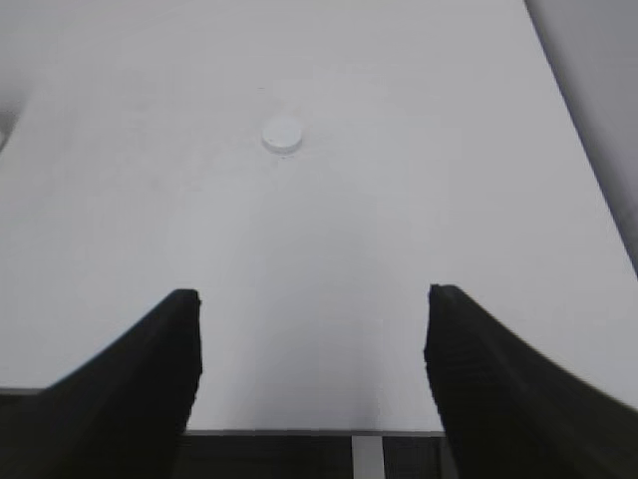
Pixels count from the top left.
Input: Tell me which of point (73, 168) and point (244, 417) is more distant from the lens.
a: point (244, 417) b: point (73, 168)
Output: b
Input: How far away from the viewer does point (363, 338) sit?
a: 14.4 inches b: 5.3 inches c: 8.7 inches d: 23.6 inches
Output: a
Input: What is the depth value of point (290, 199)?
a: 30.7 inches b: 17.0 inches
Output: b
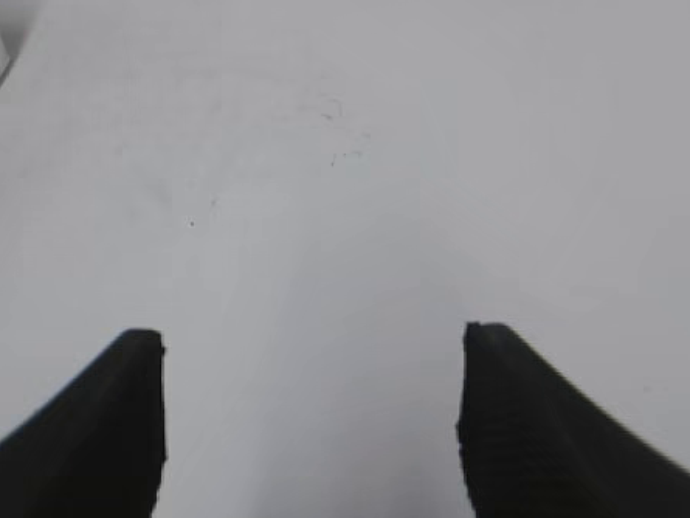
Input: Tell me which of point (616, 59) and point (101, 473) is more distant from the lens.
a: point (101, 473) b: point (616, 59)
Output: b
Input: How far away from the viewer does point (689, 427) sit?
a: 15.0 inches b: 50.1 inches c: 27.4 inches d: 91.5 inches
Output: a
Input: What is the depth value of point (346, 117)?
a: 5.2 inches b: 19.0 inches c: 10.0 inches
Output: b
